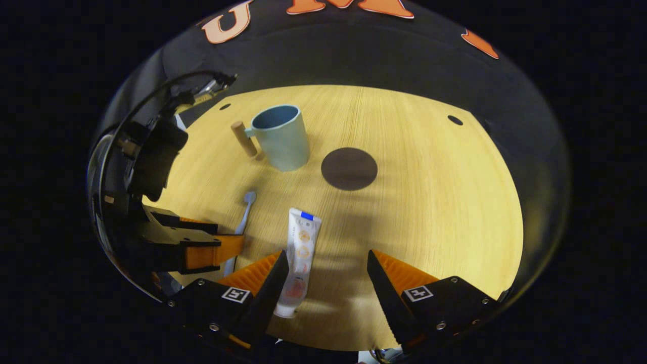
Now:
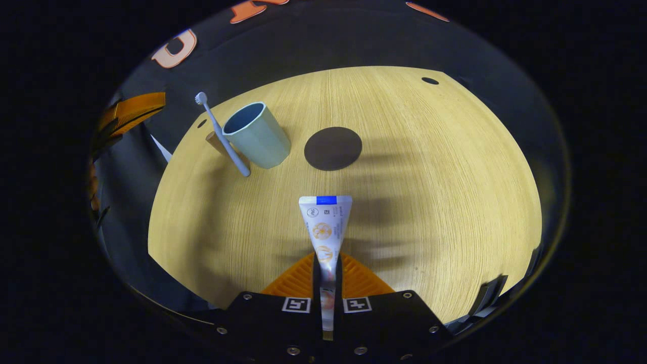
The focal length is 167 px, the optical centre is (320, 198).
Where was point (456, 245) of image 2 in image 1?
hidden
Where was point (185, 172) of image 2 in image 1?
[198, 151]
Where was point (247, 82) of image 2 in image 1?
[279, 81]
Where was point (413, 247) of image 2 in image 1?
hidden
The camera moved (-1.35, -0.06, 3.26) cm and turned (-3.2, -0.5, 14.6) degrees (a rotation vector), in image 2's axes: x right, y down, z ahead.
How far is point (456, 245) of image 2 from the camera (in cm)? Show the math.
Match in image 1: hidden, so can't triangulate
Depth by eye: about 14.3 cm
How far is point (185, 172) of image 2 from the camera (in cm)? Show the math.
Match in image 1: (198, 151)
Lens distortion: too large to triangulate
Depth by eye: about 35.3 cm
